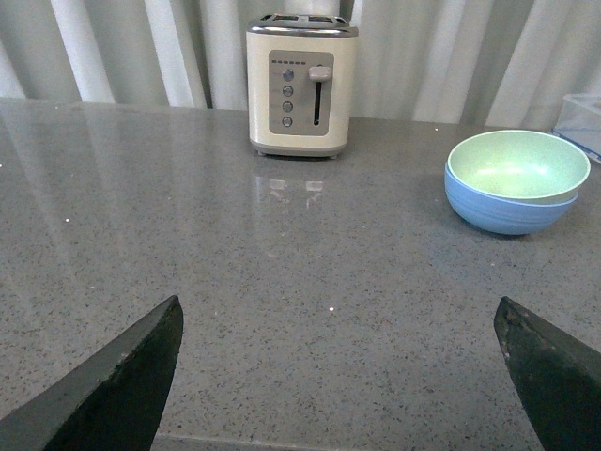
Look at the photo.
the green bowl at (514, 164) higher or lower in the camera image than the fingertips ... Higher
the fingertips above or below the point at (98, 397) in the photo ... Above
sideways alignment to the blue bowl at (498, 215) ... Right 0.19 metres
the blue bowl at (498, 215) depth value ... 0.38 metres
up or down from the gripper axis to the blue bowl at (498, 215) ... Down
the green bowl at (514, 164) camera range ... 0.45 metres
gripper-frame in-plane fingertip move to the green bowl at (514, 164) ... Right 0.25 metres, then down 0.09 metres
